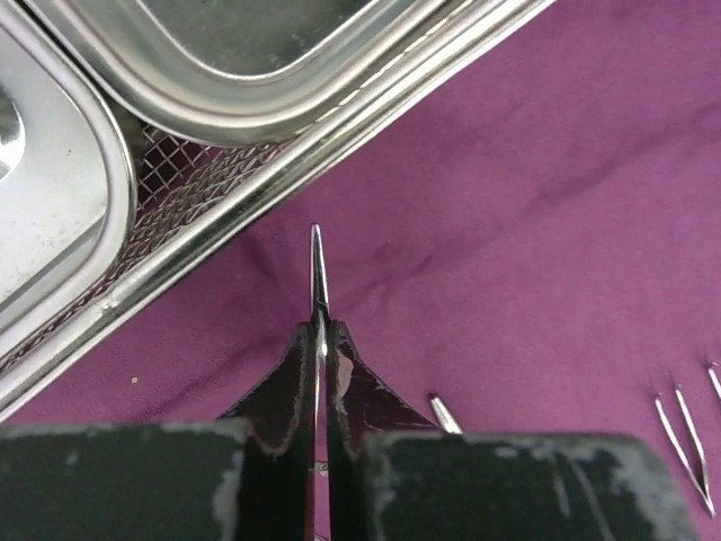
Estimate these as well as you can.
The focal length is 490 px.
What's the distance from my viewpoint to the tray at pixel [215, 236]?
About 8.1 cm.

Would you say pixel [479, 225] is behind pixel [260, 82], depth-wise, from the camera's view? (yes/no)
Yes.

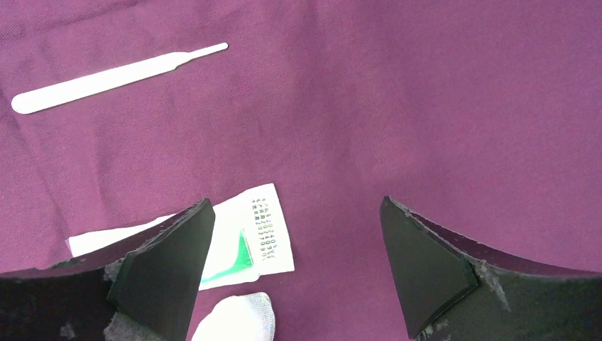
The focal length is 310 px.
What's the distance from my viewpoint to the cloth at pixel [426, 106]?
About 20.6 cm.

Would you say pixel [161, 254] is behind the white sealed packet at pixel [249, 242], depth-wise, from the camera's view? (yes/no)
No.

